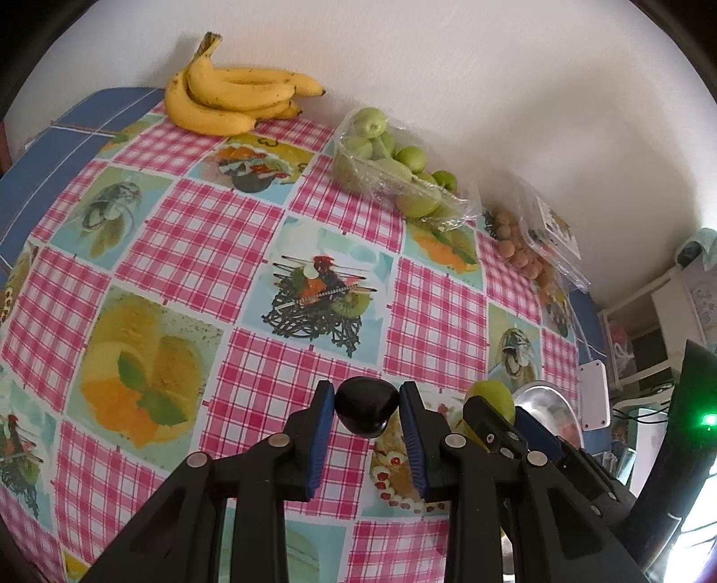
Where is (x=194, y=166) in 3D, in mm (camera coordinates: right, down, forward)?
(-182, -161, 223)

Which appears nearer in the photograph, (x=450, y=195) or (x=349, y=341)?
(x=349, y=341)

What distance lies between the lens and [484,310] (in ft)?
1.00

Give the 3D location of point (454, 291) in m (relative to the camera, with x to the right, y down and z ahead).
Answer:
(0.101, -0.027, 0.294)

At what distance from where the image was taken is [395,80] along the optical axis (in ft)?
0.88

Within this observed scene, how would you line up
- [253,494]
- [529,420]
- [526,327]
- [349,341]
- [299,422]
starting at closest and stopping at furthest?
[253,494] → [299,422] → [529,420] → [349,341] → [526,327]

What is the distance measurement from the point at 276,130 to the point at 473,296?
33.4 centimetres

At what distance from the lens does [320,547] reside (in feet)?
0.49

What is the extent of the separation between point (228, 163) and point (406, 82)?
0.837ft

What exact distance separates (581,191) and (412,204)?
0.34 m

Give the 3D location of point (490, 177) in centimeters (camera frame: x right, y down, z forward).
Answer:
(20.5, -22.3, 36.9)

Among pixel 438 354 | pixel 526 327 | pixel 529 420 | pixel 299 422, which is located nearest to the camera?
pixel 299 422

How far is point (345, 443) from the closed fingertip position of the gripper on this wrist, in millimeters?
87

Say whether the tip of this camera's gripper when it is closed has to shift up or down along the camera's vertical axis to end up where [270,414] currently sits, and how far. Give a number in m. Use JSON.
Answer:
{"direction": "down", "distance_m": 0.035}

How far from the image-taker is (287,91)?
23.7cm

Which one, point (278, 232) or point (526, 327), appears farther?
point (526, 327)

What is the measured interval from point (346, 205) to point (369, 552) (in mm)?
330

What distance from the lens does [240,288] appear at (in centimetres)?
20.4

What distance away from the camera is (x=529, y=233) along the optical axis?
0.30m

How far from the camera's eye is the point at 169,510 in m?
0.04

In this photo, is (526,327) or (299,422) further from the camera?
(526,327)

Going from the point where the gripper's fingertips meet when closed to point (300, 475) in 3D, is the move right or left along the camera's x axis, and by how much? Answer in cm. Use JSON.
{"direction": "left", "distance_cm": 1.7}

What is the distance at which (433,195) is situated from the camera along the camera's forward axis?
0.858ft

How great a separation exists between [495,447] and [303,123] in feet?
1.41

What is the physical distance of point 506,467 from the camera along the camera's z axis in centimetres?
6.7

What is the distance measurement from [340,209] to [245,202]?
9.9 centimetres

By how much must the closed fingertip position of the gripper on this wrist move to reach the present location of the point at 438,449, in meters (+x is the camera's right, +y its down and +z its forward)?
(0.023, 0.006, -0.056)
